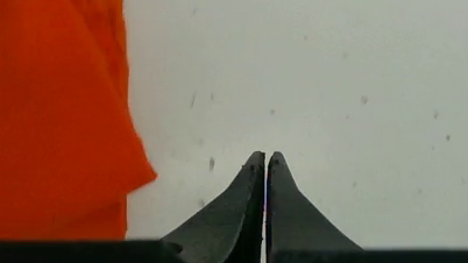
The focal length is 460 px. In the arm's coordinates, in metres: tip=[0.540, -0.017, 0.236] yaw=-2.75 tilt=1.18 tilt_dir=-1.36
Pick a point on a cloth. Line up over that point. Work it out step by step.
Cloth: pixel (26, 150)
Going straight down, the gripper lands at: (156, 221)
Offset right in the picture ≈ -0.087 m
Offset up in the picture ≈ 0.035 m
Picture right, in the arm's axes = (cos(yaw), sin(yaw)) = (cos(-2.75), sin(-2.75)) = (-0.924, -0.382)
Picture up, in the arm's axes = (-sin(yaw), cos(yaw)) = (0.382, -0.924)
Move = offset right × picture right + offset up × picture up = -0.087 × (-0.924, -0.382) + 0.035 × (0.382, -0.924) = (0.094, 0.001) m
Goal = tip + move = (0.540, -0.017) + (0.094, 0.001) = (0.634, -0.016) m
Length of the move = √(0.094² + 0.001²) = 0.094 m
Lined up to begin with (within 0.02 m)? 0.094 ≥ 0.02, so no
